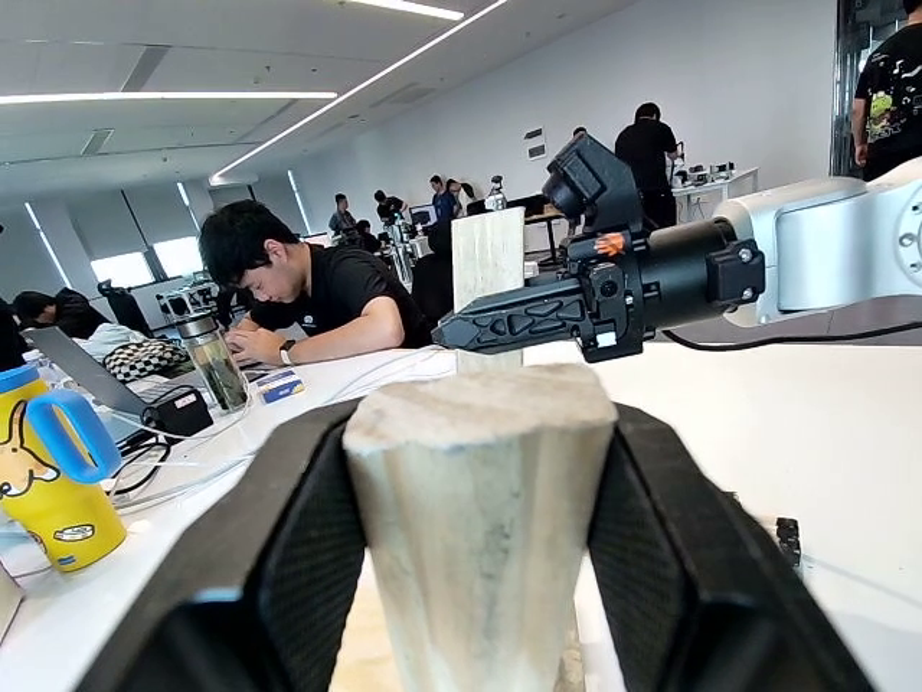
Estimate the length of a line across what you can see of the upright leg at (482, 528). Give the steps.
Actual size ≈ 4.0 cm
Edges: (365, 528), (588, 528)
Apparent size = 588 - 365 = 223 px
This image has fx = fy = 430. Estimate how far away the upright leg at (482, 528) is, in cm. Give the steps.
Depth = focal length × actual size / apparent size = 430 × 4.0 / 223 = 7.7 cm
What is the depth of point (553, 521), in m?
0.075
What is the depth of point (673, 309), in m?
0.192
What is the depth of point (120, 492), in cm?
54.7
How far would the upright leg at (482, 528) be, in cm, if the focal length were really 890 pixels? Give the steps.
Depth = focal length × actual size / apparent size = 890 × 4.0 / 223 = 16.0 cm
